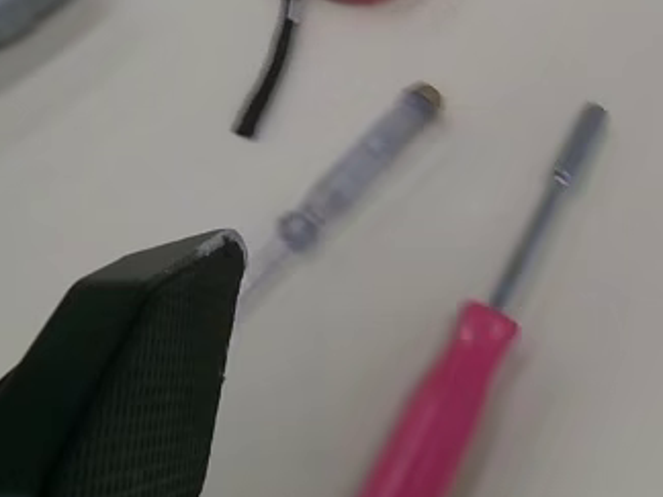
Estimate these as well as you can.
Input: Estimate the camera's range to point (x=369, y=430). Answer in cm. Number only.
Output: 22.6
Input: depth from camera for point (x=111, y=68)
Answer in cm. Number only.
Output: 26.8
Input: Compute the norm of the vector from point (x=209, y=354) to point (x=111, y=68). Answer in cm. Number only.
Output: 19.5
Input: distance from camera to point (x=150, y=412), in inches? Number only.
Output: 3.0
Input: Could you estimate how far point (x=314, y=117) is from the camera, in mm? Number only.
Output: 264
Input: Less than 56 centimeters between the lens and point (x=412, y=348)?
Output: yes
